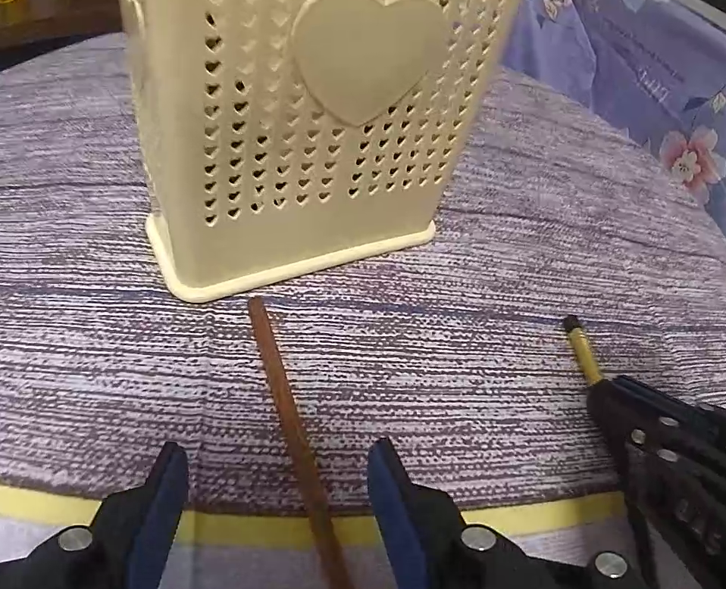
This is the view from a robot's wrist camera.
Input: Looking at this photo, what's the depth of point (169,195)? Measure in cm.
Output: 14 centimeters
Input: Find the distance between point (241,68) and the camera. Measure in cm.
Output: 12 centimeters
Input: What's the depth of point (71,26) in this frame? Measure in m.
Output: 0.50 meters
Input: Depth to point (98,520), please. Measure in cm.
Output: 7 centimeters
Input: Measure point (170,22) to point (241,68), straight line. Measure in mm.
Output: 25 millimeters
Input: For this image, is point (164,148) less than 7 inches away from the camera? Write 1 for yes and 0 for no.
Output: 1
